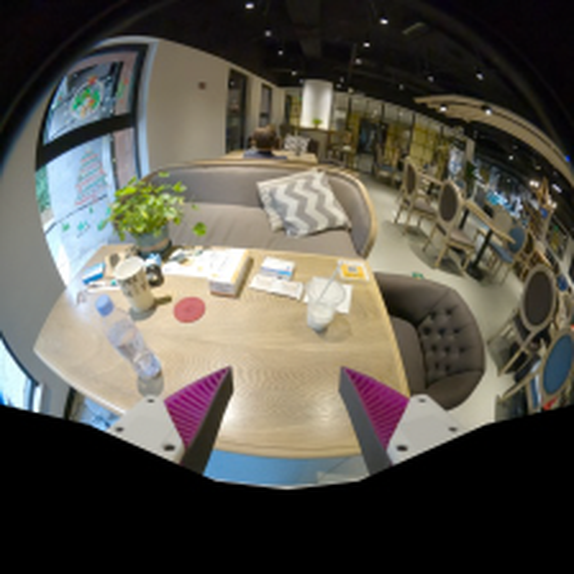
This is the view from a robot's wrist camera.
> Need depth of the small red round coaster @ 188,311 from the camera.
21.4 inches
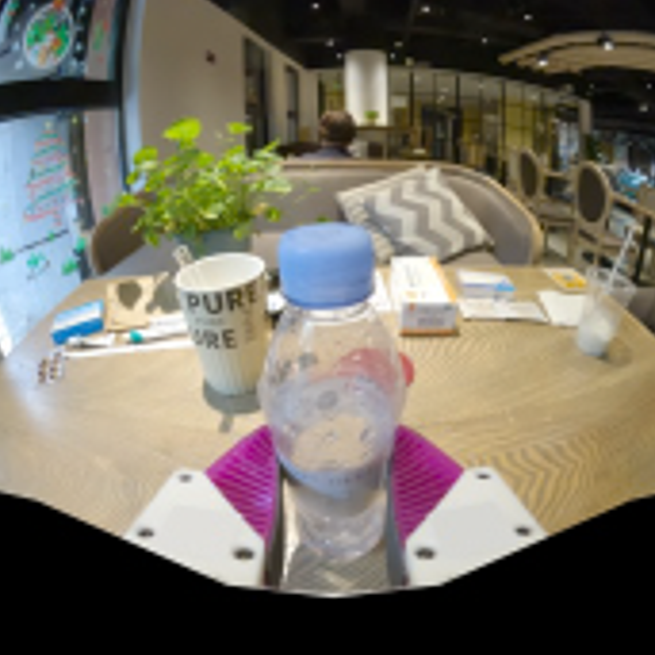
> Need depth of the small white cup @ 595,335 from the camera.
13.8 inches
